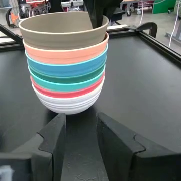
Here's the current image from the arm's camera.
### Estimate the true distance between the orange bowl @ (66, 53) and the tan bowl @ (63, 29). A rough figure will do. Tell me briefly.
It comes to 5 in.

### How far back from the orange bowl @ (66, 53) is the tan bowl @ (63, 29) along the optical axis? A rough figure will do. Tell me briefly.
Depth difference is 4 in.

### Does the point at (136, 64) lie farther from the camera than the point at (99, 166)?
Yes

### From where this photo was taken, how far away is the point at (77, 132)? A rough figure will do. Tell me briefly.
Approximately 13 in.

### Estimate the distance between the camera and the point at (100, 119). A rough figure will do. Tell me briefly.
4 in, roughly.

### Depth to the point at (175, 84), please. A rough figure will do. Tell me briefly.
About 18 in from the camera.

